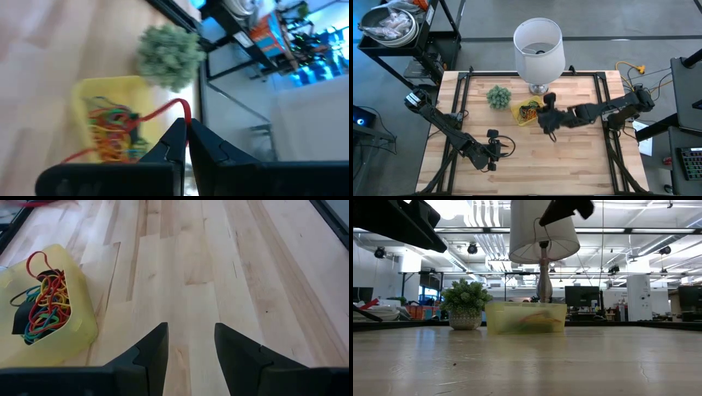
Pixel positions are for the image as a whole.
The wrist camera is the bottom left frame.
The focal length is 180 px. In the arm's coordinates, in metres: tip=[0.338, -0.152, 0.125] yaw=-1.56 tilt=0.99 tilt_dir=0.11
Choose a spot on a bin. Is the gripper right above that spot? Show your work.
Bin: at (49, 328)
Spot straight below the gripper: (201, 375)
Gap right in the picture ≈ -0.210 m
Gap up in the picture ≈ 0.066 m
Picture right, in the arm's axes = (cos(yaw), sin(yaw)) = (cos(-1.56), sin(-1.56)) = (0.011, -1.000)
Picture up, in the arm's axes = (-sin(yaw), cos(yaw)) = (1.000, 0.011)
Move = gap right · picture right + gap up · picture up = -0.210 · (0.011, -1.000) + 0.066 · (1.000, 0.011) = (0.064, 0.211) m
Goal = tip + move = (0.338, -0.152) + (0.064, 0.211) = (0.402, 0.059) m
Length of the move = √(0.064² + 0.211²) = 0.220 m
Lined up (within 0.02 m)? 0.220 ≥ 0.02, so no
